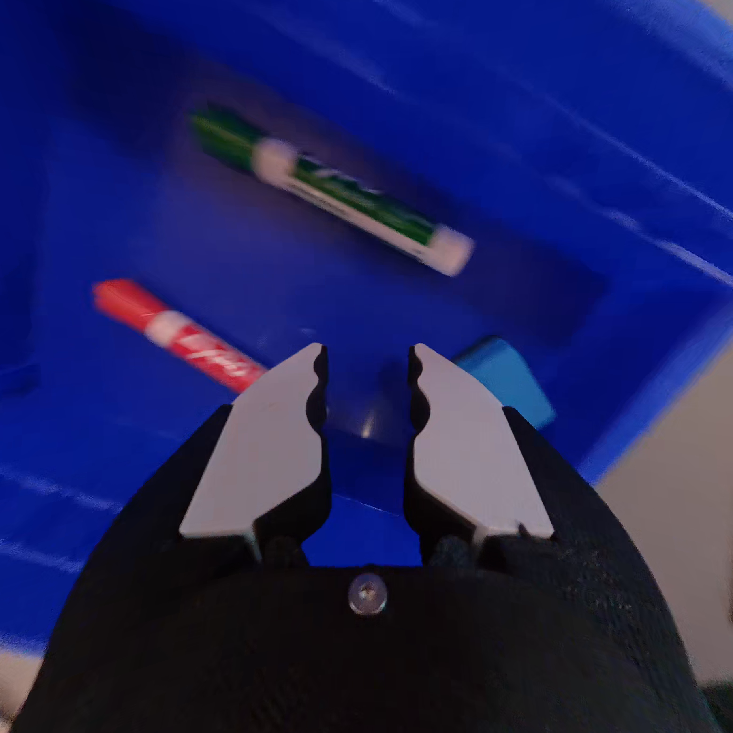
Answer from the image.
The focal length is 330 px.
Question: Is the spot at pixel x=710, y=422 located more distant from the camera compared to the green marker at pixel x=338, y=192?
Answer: yes

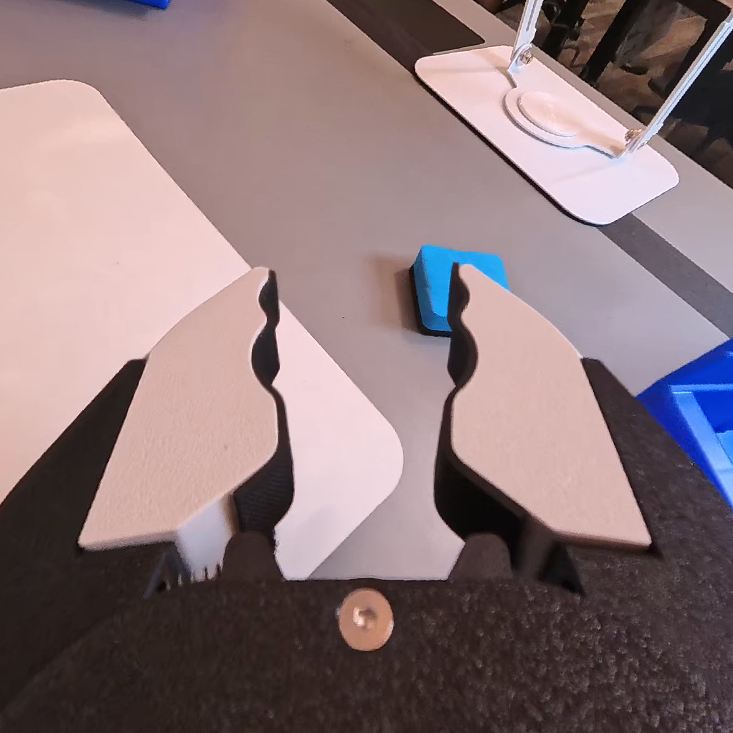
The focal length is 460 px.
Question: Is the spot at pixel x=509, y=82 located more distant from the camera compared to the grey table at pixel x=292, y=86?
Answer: yes

